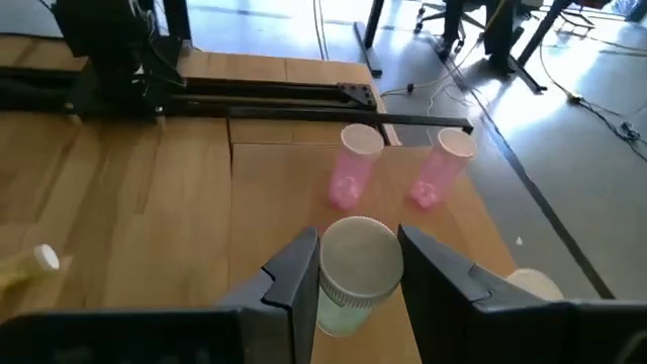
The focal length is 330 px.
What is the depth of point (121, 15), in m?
0.373
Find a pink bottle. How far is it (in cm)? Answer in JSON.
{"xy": [362, 142], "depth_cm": 19.4}
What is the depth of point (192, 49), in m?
0.587
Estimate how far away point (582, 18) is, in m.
3.439
